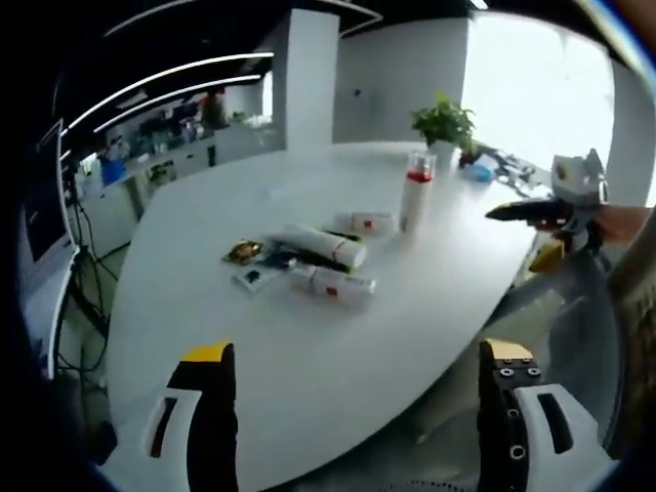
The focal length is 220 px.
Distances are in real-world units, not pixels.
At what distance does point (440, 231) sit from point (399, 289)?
211 mm

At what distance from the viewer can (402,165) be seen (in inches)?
34.35

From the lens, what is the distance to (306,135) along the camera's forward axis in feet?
8.445

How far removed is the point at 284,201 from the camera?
0.528m

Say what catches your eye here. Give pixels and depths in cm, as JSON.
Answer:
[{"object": "green potted plant", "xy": [444, 125], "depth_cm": 84.3}, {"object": "large white oval table", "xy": [441, 267], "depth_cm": 35.0}, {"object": "red collar", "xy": [418, 178], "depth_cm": 33.6}]

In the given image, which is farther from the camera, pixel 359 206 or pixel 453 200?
pixel 453 200

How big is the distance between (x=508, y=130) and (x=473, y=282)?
2.210 m

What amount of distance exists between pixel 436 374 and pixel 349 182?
1.883 feet

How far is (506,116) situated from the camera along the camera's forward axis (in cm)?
141.0

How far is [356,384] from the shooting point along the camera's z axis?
196 mm

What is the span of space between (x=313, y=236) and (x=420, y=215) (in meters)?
0.196

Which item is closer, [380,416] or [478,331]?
[380,416]

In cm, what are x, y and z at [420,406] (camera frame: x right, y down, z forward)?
(7.4, 15.9, 17.5)

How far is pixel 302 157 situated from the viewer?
3.026 ft

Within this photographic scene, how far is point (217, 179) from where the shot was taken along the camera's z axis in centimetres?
70.2

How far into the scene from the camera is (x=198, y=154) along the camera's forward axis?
5.331ft

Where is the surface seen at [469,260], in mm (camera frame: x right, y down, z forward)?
(228, 16, 365)
